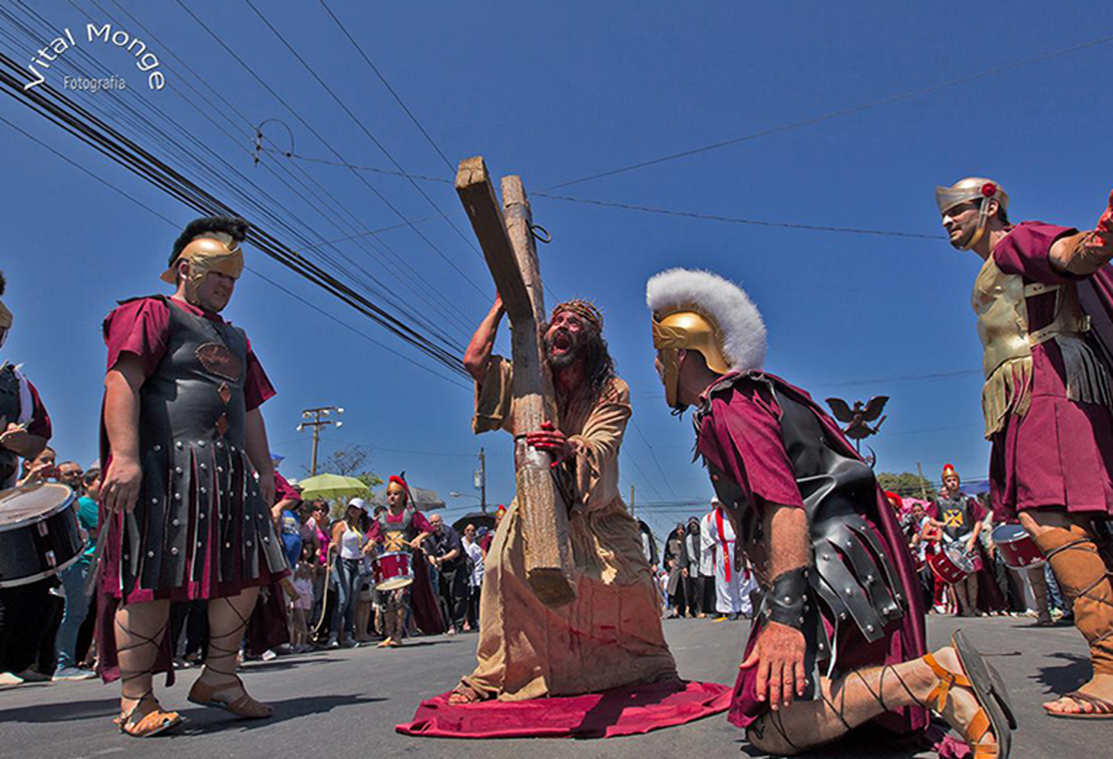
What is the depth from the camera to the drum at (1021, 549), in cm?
419.1
